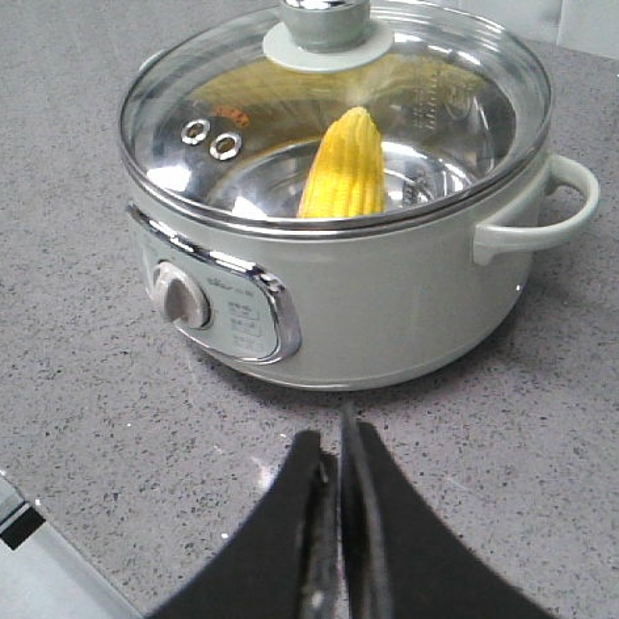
Q1. To lose sight of the knob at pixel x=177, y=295 as quickly as possible by panning, which way should the camera go, right or left?
A) right
B) left
A1. A

Q2. Which way, right or left in the camera view, would the corn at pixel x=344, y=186 need to slide to close the horizontal gap with the knob?
A) right
B) left
A2. B

